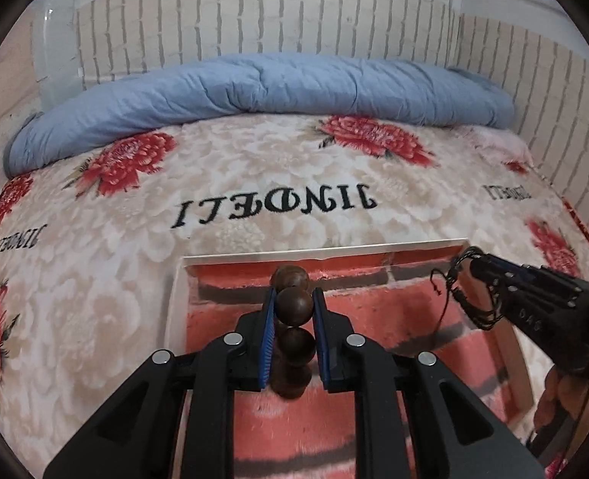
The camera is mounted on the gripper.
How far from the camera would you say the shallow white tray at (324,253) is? 21.8 centimetres
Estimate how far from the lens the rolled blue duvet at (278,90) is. 49.1 centimetres
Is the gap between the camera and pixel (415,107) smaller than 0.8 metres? Yes
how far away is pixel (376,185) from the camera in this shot 34.8 centimetres
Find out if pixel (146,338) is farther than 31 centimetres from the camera No
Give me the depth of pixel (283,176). 34.2 centimetres
